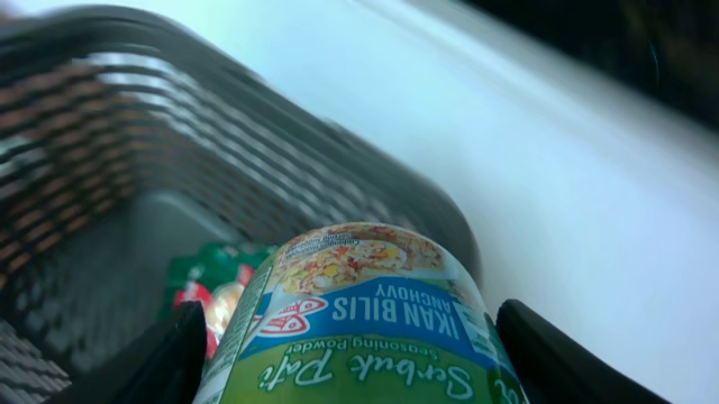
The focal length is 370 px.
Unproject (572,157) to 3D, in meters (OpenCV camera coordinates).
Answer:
(0.194, -0.038, 0.325)

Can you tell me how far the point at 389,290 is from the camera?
7.7cm

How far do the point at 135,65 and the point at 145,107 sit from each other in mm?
49

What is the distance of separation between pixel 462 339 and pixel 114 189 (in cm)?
50.1

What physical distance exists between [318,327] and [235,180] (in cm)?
42.6

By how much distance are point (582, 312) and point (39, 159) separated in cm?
60.9

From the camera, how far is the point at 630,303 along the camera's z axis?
38.0 cm

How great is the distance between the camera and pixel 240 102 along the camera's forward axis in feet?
1.229

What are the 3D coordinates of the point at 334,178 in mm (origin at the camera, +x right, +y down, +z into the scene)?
(-23, -22, 382)

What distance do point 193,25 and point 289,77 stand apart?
0.156 m

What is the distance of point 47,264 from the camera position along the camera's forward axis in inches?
16.63

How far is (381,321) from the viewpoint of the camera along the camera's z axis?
7.0cm

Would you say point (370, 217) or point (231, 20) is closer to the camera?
point (370, 217)

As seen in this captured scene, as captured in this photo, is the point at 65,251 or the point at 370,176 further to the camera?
the point at 65,251

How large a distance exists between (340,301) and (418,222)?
0.257 meters

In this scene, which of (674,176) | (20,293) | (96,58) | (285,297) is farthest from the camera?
(20,293)

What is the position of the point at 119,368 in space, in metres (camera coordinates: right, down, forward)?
(-0.042, 0.030, 0.063)

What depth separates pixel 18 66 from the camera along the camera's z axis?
29.9 centimetres

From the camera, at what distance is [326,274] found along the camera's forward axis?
0.269ft

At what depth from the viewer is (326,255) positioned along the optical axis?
88 millimetres

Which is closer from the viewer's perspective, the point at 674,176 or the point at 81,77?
the point at 674,176

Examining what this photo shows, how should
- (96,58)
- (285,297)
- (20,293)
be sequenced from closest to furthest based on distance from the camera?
(285,297) → (96,58) → (20,293)

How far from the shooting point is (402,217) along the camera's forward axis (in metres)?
0.333
